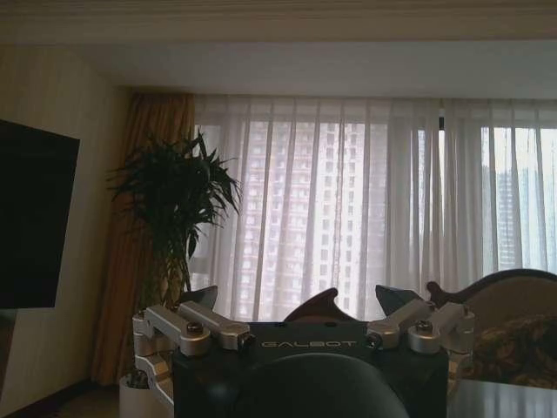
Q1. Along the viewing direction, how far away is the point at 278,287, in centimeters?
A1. 255.7 cm

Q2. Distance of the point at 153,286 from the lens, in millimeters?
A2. 1956 mm

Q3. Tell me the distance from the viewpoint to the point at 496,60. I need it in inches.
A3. 77.3 in

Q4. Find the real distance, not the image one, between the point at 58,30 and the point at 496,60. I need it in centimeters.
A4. 258.8 cm

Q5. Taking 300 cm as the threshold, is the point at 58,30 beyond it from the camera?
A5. No

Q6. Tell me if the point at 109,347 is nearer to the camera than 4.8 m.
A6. Yes

